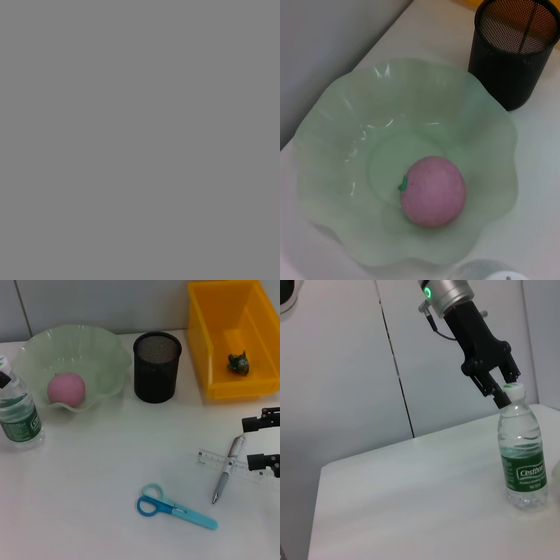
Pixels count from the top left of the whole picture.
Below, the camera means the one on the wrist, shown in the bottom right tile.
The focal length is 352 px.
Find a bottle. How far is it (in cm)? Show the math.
Position in the image: (523, 454)
Opposite edges: (509, 383), (531, 507)
Span in pixels = √((531 - 509)² + (507 - 383)²) = 126 px
Real span ≈ 18.2 cm
Distance from the camera = focal length × real span / span in pixels = 352 × 18.2 / 126 = 50.8 cm
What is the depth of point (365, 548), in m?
0.517
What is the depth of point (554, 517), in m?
0.489
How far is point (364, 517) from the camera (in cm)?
59.6
